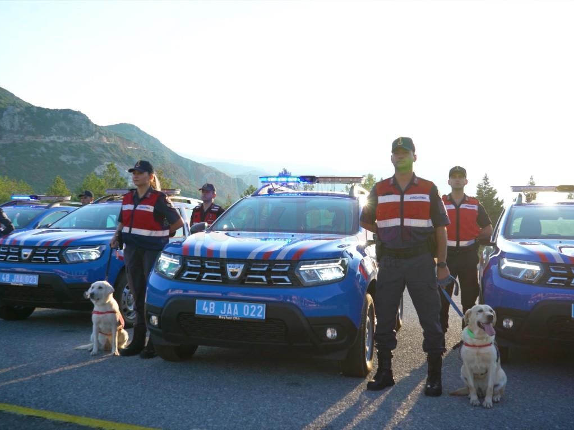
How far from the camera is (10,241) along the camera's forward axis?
7.57 metres

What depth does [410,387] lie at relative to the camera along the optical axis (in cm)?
504

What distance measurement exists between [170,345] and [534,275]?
3.33 m

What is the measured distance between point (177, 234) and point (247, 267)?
13.2 ft

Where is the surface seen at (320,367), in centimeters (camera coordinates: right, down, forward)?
(32, 144, 567)

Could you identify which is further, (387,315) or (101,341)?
(101,341)

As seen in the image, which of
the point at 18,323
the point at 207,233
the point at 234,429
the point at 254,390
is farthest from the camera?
the point at 18,323

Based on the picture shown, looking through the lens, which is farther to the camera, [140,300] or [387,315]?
[140,300]

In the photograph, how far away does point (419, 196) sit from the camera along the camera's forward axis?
16.4 ft

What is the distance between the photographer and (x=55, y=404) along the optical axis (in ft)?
14.1

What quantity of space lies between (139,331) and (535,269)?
3936 mm

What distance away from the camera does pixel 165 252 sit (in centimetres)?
546

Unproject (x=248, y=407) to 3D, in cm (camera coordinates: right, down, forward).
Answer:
(-28, 139, 433)

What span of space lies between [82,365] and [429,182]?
355 centimetres

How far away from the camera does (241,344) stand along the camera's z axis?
492 cm

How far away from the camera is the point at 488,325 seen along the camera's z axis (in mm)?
4564

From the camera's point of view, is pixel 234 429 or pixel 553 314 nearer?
pixel 234 429

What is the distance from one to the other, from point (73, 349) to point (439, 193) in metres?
4.06

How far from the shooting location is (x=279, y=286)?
4.84 meters

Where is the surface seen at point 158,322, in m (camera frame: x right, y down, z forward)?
(-1.11, 0.93, 5.17)

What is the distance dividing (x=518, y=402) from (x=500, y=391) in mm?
165

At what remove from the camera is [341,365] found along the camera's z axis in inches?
206

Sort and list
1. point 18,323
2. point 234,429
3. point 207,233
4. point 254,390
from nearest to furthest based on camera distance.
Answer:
1. point 234,429
2. point 254,390
3. point 207,233
4. point 18,323
